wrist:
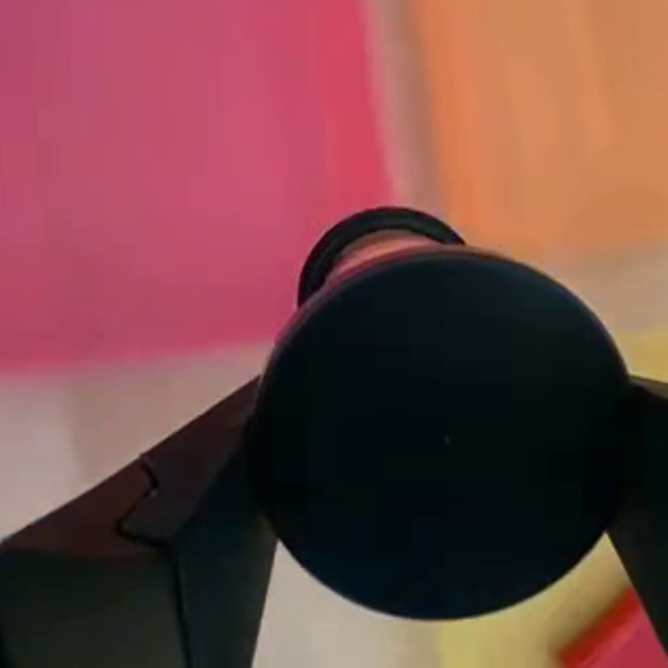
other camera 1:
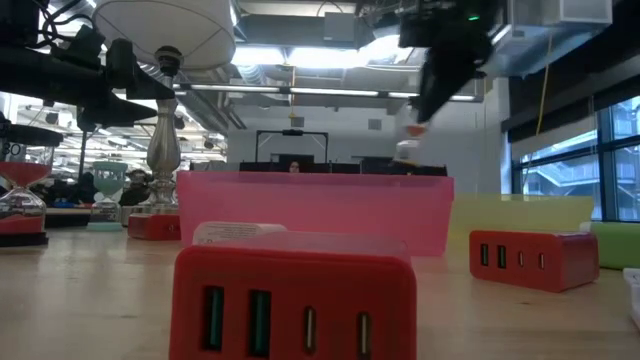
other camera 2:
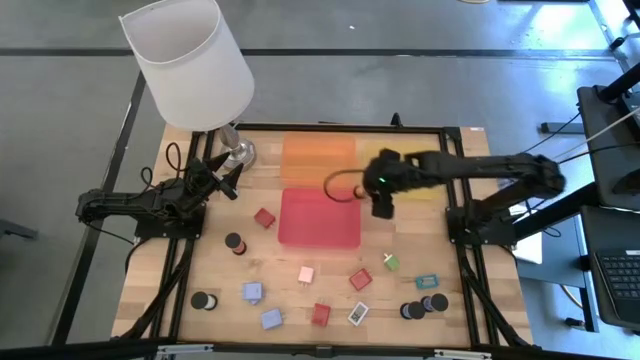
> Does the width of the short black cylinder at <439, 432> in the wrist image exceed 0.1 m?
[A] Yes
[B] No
[B] No
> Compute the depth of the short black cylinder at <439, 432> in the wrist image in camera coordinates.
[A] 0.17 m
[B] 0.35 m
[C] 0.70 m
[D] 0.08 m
[D] 0.08 m
